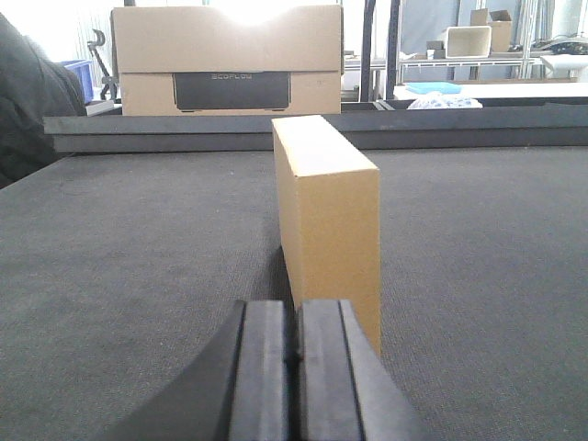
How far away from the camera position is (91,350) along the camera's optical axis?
1.191ft

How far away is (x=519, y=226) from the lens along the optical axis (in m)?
0.575

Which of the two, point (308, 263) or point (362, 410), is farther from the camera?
point (308, 263)

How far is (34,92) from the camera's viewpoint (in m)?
1.144

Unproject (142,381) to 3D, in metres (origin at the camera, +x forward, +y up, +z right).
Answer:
(0.328, -0.129, -0.102)

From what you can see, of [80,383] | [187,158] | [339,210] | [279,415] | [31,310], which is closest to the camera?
[279,415]

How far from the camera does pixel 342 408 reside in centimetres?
8.0

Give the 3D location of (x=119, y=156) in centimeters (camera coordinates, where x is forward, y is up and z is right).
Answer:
(100.4, 9.9, -36.3)

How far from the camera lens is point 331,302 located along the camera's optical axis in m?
0.114

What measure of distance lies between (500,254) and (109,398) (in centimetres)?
41.3

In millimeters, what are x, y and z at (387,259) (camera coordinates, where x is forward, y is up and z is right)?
(500, -64, 113)

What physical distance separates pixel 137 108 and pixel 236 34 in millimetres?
269

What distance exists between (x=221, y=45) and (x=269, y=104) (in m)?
0.155

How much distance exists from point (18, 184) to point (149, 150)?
268 millimetres

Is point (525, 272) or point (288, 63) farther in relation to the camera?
point (288, 63)

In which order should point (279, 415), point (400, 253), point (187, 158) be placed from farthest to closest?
point (187, 158)
point (400, 253)
point (279, 415)

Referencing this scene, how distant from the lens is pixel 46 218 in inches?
25.70

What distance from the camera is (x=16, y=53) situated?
1.122 metres

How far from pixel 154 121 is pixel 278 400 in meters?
0.960

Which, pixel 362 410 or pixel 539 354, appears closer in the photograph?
pixel 362 410

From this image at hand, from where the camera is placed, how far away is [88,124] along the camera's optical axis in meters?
0.977

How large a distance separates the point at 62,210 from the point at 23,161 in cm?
54.8

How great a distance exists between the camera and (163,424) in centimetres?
7.4
